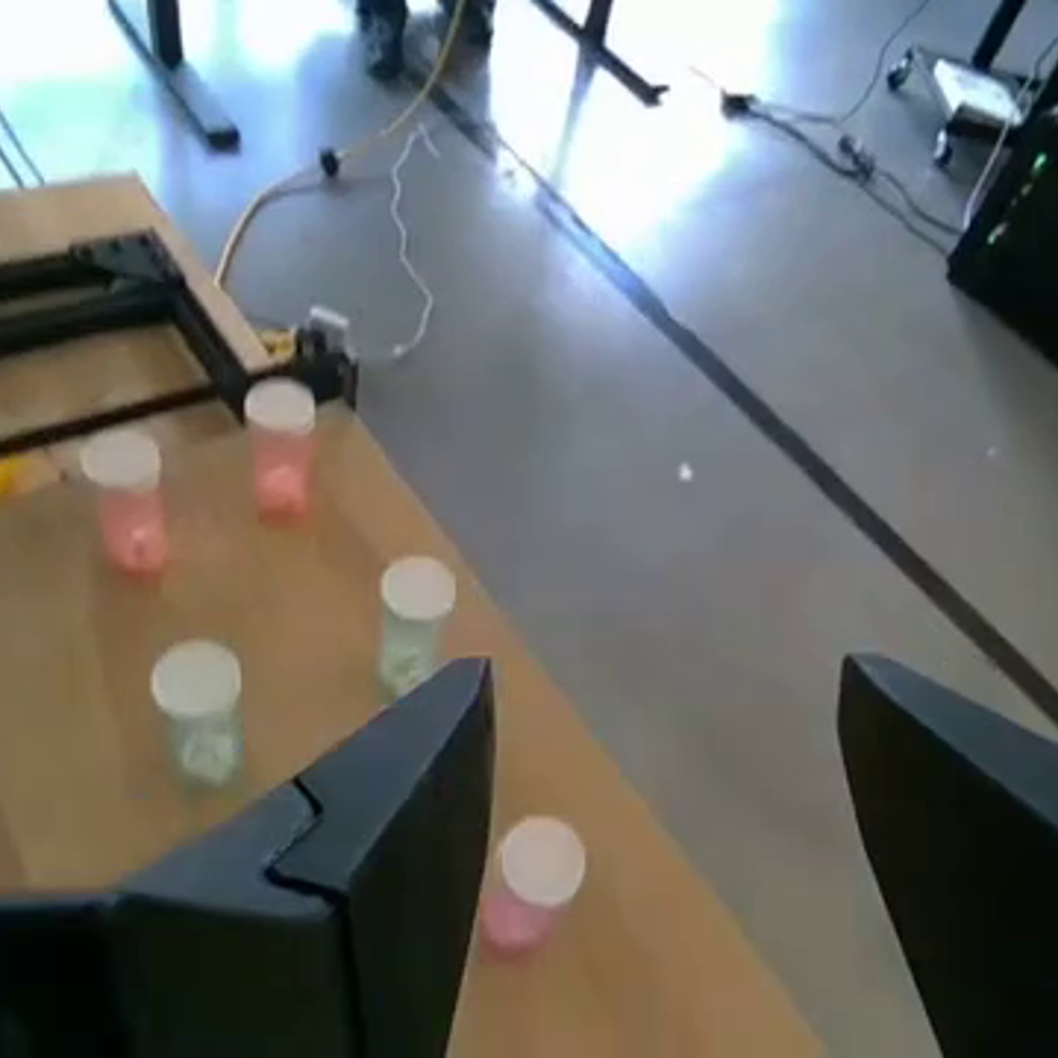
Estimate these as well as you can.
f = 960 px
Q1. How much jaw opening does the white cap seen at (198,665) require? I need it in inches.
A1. 1.0in

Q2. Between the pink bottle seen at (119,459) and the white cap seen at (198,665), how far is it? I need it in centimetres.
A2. 9.4cm

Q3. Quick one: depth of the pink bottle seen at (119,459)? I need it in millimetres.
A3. 345mm

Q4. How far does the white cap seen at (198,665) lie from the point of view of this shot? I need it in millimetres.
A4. 300mm

